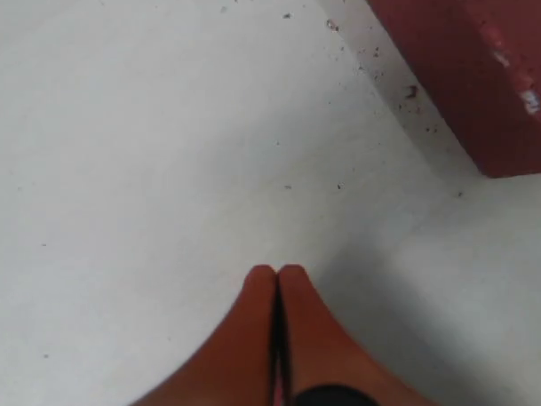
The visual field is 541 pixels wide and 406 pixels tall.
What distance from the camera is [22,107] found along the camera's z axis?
0.170 metres

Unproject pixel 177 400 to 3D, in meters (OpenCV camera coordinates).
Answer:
(-0.013, 0.027, 0.062)

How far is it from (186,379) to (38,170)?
134 millimetres

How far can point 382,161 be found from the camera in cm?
18.9

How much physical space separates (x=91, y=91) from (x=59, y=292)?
0.261 ft

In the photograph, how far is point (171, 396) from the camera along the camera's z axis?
0.063 meters

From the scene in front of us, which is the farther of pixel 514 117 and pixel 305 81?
pixel 305 81

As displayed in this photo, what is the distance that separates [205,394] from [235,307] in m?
0.030

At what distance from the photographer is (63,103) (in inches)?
6.77

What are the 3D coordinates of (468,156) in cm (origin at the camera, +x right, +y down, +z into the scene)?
(8.8, -2.1, 19.4)

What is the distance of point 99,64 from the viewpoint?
17.4cm

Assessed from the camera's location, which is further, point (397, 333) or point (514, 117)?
point (397, 333)

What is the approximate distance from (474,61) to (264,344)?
13.0 centimetres

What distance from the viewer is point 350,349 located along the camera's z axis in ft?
0.255

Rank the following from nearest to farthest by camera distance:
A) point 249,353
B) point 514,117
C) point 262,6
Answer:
point 249,353, point 514,117, point 262,6

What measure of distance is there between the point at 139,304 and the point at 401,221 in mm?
114

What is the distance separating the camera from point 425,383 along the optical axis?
19.0 cm

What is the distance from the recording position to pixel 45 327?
172 mm

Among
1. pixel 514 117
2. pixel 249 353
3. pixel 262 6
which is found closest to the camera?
pixel 249 353

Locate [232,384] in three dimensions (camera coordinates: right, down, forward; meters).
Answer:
(-0.006, 0.027, 0.067)

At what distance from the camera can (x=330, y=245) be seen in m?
0.186

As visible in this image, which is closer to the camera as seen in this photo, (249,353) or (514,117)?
(249,353)
